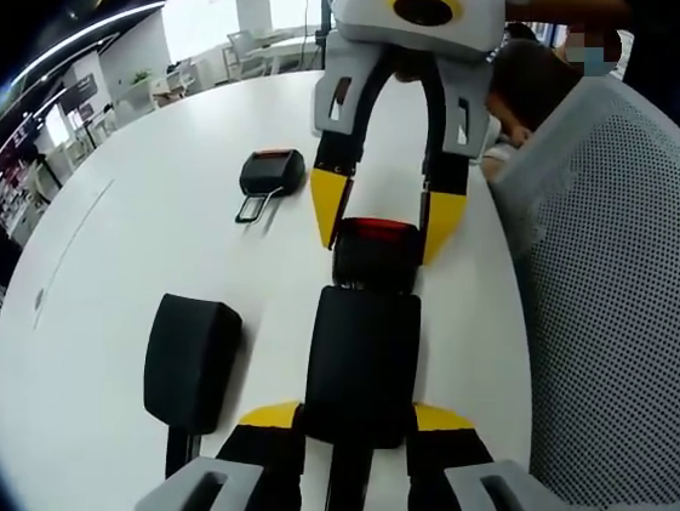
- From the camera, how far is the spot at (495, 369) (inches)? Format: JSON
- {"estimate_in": 4.9}
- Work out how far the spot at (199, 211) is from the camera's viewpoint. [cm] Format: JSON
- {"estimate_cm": 21.9}
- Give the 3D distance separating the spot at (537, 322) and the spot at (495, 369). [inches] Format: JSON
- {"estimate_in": 2.7}
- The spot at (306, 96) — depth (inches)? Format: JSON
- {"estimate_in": 15.3}
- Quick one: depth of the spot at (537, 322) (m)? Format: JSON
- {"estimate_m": 0.153}
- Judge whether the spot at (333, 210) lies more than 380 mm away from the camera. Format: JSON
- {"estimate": false}
